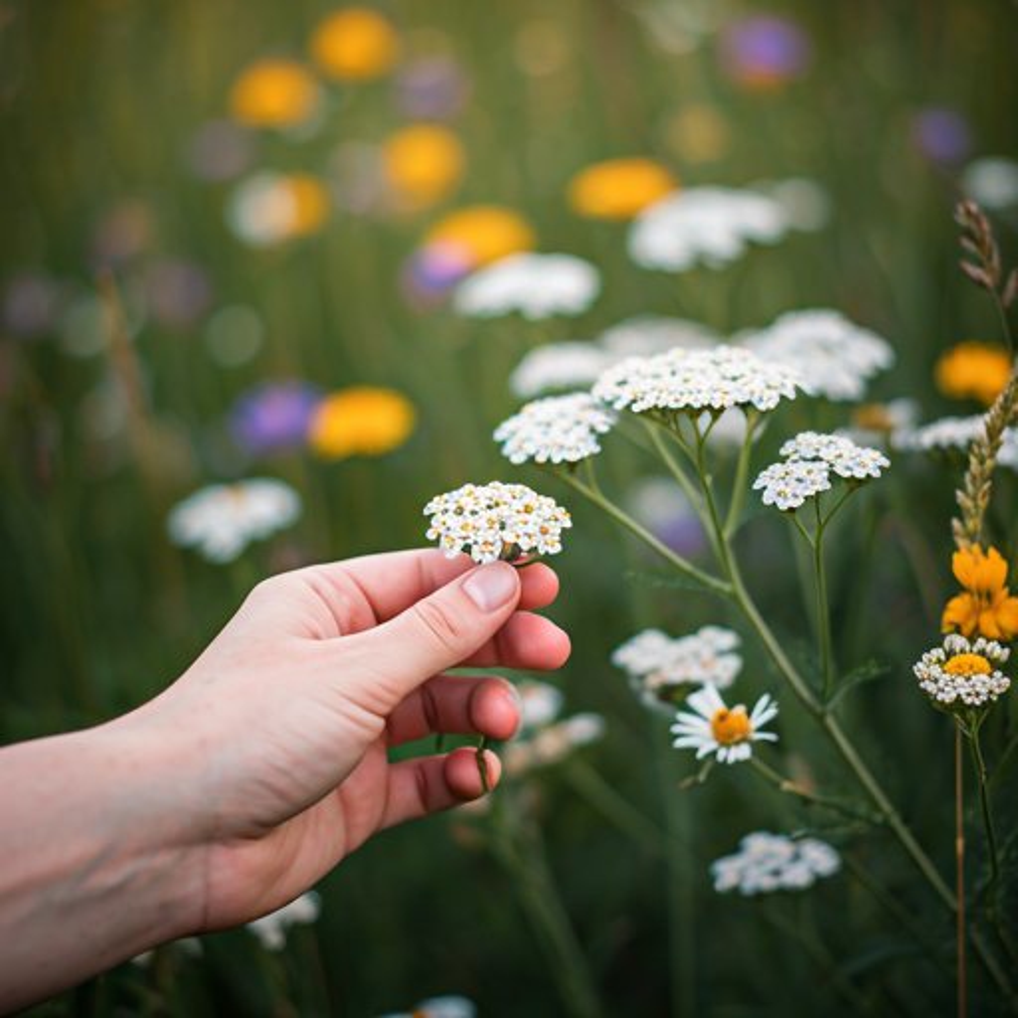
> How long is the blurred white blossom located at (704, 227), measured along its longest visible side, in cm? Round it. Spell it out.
Nine centimetres.
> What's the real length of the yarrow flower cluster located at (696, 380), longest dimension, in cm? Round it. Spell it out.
Seven centimetres.
